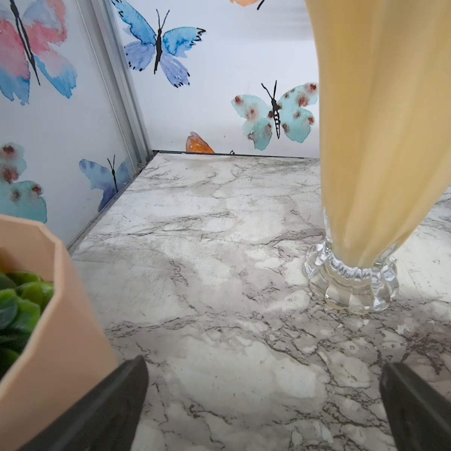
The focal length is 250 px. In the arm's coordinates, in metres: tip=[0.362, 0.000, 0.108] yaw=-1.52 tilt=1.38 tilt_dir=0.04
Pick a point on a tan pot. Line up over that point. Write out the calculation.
Tan pot: pixel (6, 410)
Spot straight below the gripper: (261, 449)
Offset right in the image ≈ -0.074 m
Offset up in the image ≈ -0.016 m (measured parallel to the ground, though from here the point appears above the landing spot)
Image right, in the arm's axes = (cos(yaw), sin(yaw)) = (cos(-1.52), sin(-1.52)) = (0.051, -0.999)
Image up, in the arm's axes = (-sin(yaw), cos(yaw)) = (0.999, 0.051)
Move = offset right * image right + offset up * image up = -0.074 * (0.051, -0.999) + (-0.016) * (0.999, 0.051) = (-0.020, 0.073) m
Target = tip + move = (0.362, 0.000) + (-0.020, 0.073) = (0.342, 0.073) m
Distance to move = sqrt((-0.020)^2 + 0.073^2) = 0.076 m
Lined up to begin with (within 0.02 m)? 0.076 >= 0.02, so no
